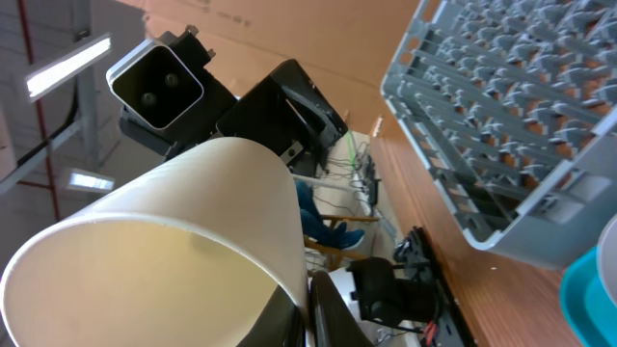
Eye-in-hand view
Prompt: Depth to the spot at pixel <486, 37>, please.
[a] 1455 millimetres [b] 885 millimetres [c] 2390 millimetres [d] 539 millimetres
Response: [d]

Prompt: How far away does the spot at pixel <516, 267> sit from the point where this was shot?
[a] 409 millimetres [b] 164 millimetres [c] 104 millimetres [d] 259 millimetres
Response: [a]

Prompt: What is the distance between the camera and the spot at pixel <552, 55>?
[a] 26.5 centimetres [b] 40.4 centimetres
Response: [b]

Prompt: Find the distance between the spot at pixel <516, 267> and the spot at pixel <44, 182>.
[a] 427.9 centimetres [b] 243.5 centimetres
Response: [a]

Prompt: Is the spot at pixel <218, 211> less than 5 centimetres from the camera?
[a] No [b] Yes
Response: [a]

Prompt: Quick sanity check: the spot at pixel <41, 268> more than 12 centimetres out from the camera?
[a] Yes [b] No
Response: [b]

